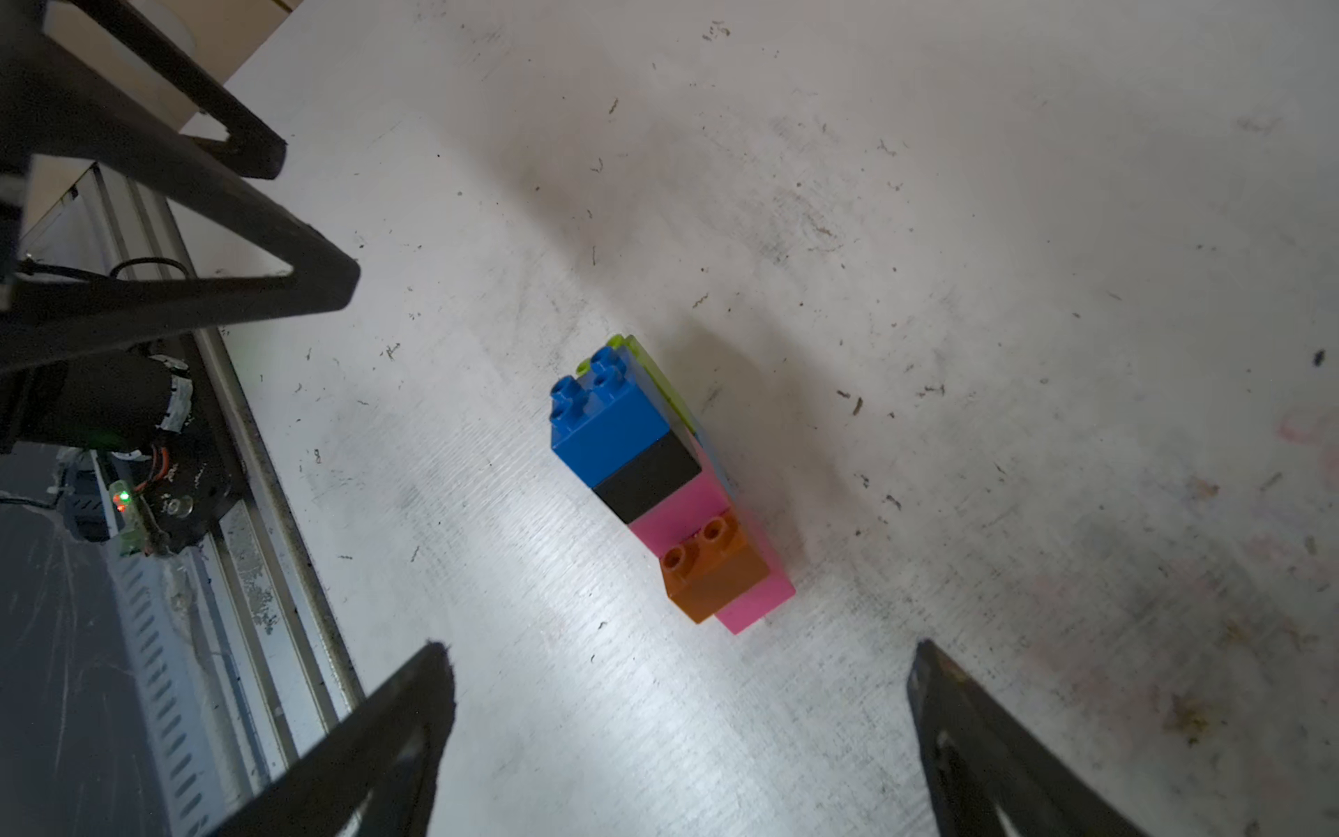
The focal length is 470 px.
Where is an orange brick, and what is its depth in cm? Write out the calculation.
Location: (713, 565)
Edge pixels: (669, 597), (748, 541)
Size in pixels = √((748 − 669)² + (597 − 541)²) = 97 px
Physical size ≈ 3.2 cm
Distance = focal length × physical size / size in pixels = 470 × 3.2 / 97 = 15.5 cm
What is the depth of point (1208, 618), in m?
0.173
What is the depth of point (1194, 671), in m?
0.171
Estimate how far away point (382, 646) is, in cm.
25.7
